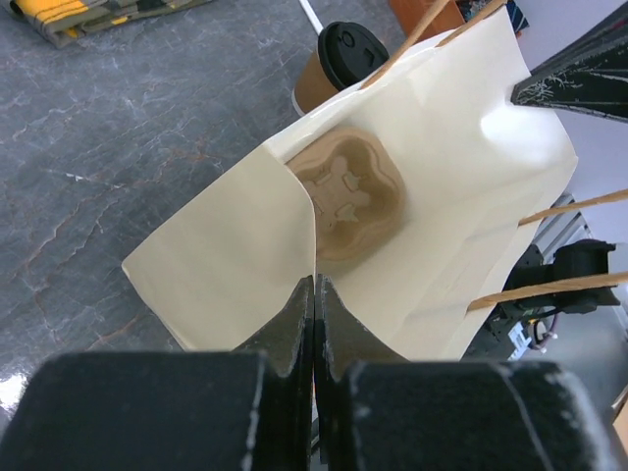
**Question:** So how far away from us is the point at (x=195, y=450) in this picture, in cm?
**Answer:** 2.9

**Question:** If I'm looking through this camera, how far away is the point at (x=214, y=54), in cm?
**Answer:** 43.1

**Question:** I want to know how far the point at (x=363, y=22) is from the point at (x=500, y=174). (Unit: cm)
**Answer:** 41.8

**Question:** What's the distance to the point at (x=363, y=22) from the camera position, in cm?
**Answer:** 57.3

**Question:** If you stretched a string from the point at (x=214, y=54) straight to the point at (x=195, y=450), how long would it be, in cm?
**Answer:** 47.2

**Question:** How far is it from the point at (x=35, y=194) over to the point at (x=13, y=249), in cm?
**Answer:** 4.8

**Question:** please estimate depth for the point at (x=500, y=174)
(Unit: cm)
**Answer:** 26.8

